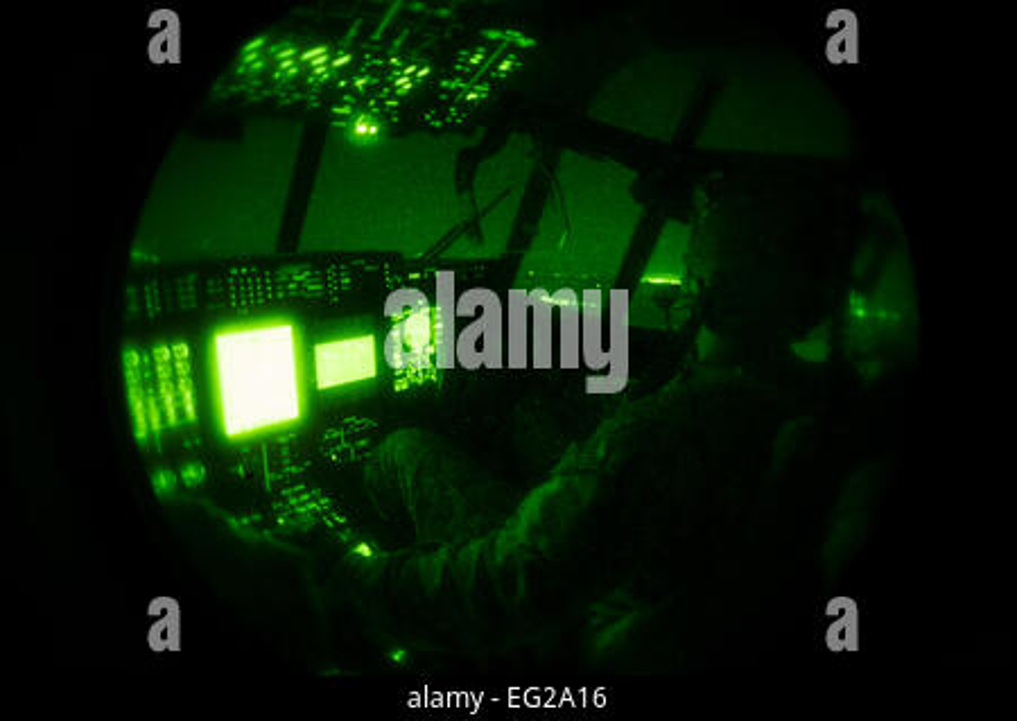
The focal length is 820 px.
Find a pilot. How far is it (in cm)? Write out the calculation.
Position in the image: (613, 493)
Opposite edges: (319, 661), (848, 254)
Apparent span = √((848 − 319)² + (661 − 254)²) = 667 px
Real span ≈ 101.0 cm
Distance from the camera = focal length × real span / apparent span = 820 × 101.0 / 667 = 124.2 cm
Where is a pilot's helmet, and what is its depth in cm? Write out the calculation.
Position in the image: (769, 249)
Opposite edges: (744, 340), (794, 166)
Apparent span = √((794 − 744)² + (340 − 166)²) = 181 px
Real span ≈ 27.9 cm
Distance from the camera = focal length × real span / apparent span = 820 × 27.9 / 181 = 126.4 cm
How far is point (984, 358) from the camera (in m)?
1.01
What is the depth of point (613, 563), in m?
1.23
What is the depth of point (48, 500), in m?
0.99
